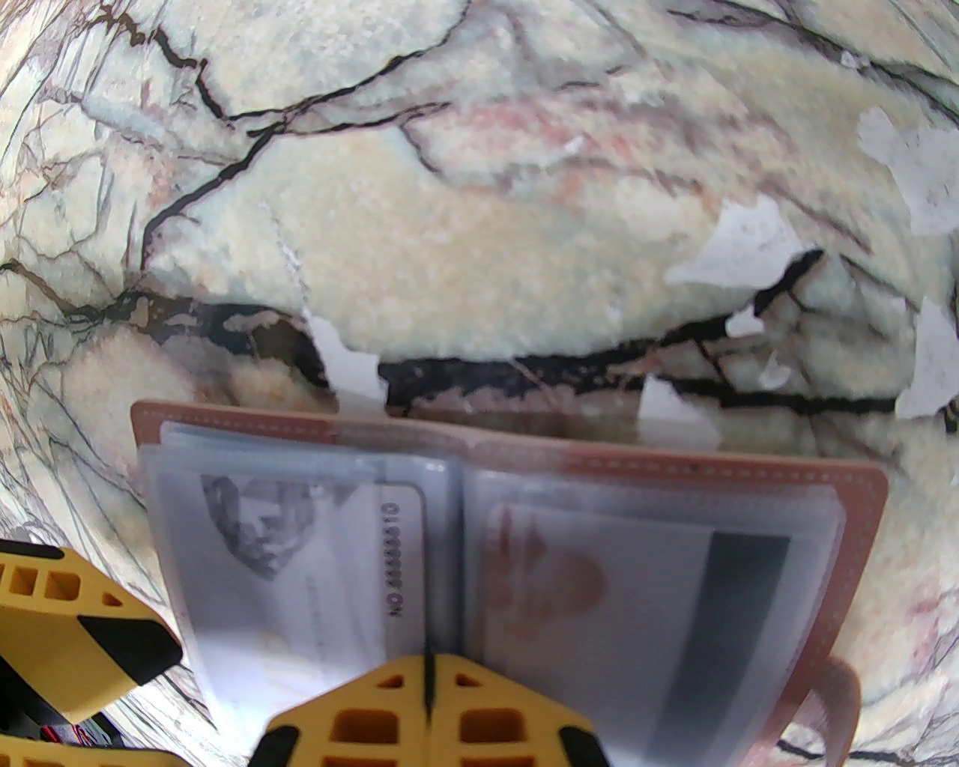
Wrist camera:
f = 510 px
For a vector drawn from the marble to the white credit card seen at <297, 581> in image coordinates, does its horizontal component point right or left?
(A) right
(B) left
(B) left
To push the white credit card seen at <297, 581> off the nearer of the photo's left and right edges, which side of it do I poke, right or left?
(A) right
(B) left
(A) right
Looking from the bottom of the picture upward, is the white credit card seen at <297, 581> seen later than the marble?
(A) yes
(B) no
(B) no
